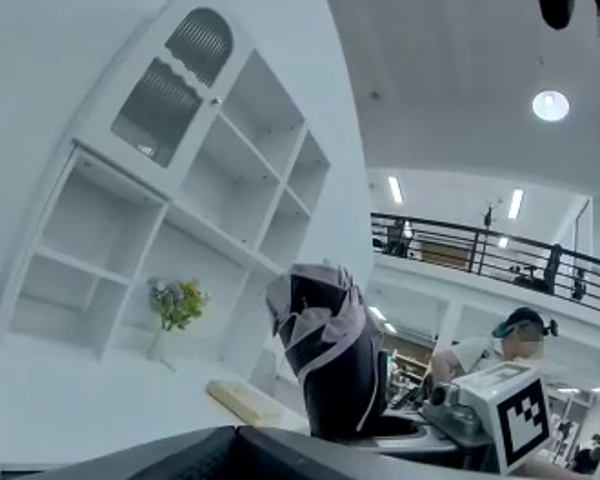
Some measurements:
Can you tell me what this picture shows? A tilted indoor view of a white shelving unit with a vase of flowers, a dark object wrapped in greyish fabric, and a person wearing headgear near a black-and-white marker, with a railed upper level behind.
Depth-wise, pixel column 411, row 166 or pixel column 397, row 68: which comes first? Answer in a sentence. Pixel column 397, row 68 is in front.
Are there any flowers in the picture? Yes, there are
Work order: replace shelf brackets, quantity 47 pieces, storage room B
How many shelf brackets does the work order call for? 47 pieces
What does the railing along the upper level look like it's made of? Dark metal
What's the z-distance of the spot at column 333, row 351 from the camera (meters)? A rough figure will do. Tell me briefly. Roughly 0.2 m from the viewpoint.
